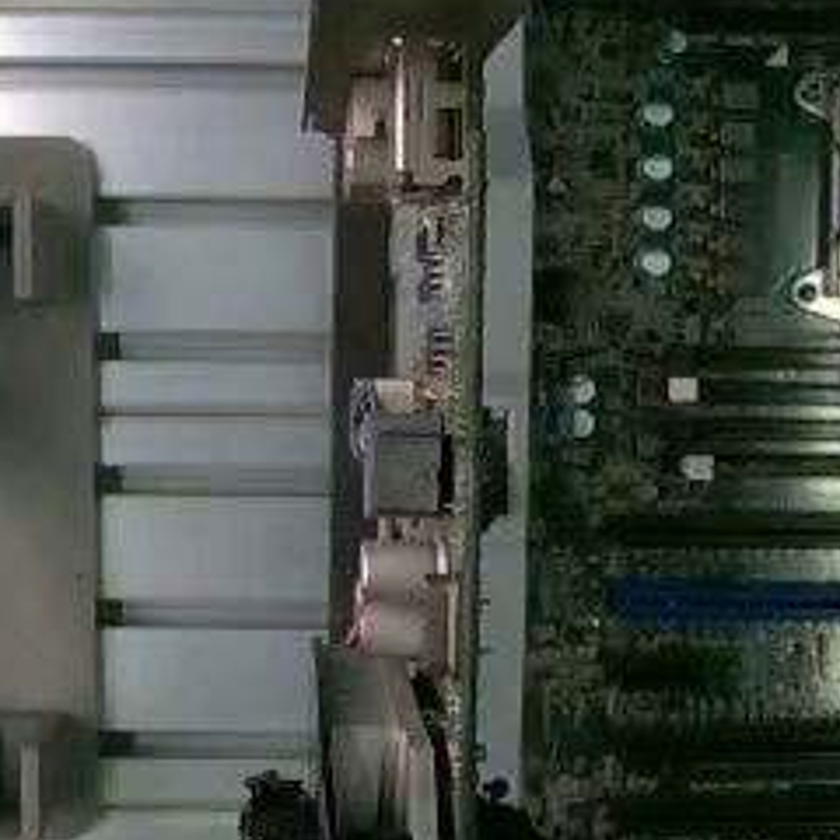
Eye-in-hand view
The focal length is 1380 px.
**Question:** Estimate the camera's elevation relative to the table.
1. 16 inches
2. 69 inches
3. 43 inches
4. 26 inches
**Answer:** 1

